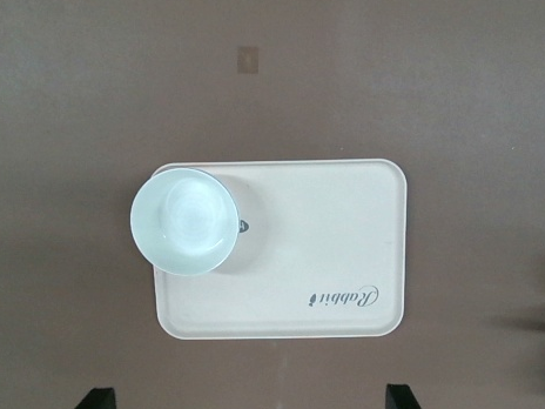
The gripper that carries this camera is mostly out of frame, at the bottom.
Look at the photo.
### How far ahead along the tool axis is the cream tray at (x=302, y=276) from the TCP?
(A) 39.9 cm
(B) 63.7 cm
(A) 39.9 cm

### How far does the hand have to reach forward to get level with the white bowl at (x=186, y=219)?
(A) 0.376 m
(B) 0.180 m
(A) 0.376 m

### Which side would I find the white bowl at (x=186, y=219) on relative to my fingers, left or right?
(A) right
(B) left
(B) left

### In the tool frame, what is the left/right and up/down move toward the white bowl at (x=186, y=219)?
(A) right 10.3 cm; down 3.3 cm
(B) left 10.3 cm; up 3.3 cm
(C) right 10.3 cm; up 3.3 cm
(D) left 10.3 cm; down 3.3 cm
(B) left 10.3 cm; up 3.3 cm

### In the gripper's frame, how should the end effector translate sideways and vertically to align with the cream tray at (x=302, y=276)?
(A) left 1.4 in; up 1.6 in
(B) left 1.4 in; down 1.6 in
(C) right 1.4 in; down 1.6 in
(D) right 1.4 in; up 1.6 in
(C) right 1.4 in; down 1.6 in

